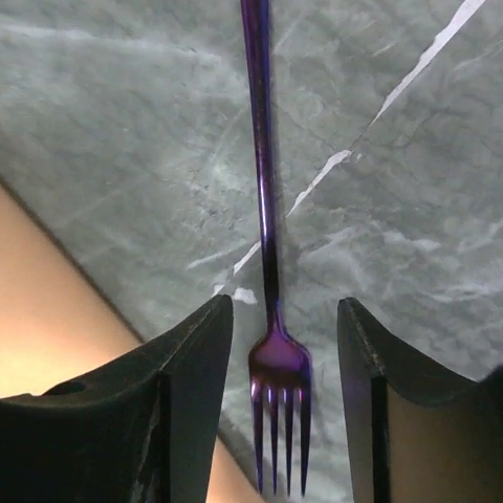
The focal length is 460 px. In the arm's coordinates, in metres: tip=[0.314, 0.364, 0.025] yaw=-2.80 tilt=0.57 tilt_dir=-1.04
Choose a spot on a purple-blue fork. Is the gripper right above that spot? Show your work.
Purple-blue fork: at (280, 369)
Going straight down, the gripper lands at: (291, 290)
Error right in the image ≈ -0.004 m
Error up in the image ≈ -0.032 m
Image right, in the arm's axes = (cos(yaw), sin(yaw)) = (cos(-2.80), sin(-2.80)) = (-0.942, -0.335)
Image up, in the arm's axes = (-sin(yaw), cos(yaw)) = (0.335, -0.942)
Move = error right × image right + error up × image up = -0.004 × (-0.942, -0.335) + (-0.032) × (0.335, -0.942) = (-0.007, 0.031) m
New position = tip + move = (0.314, 0.364) + (-0.007, 0.031) = (0.307, 0.395) m
Distance to move = √((-0.007)² + 0.031²) = 0.032 m
Lined up (within 0.02 m)? 0.032 ≥ 0.02, so no
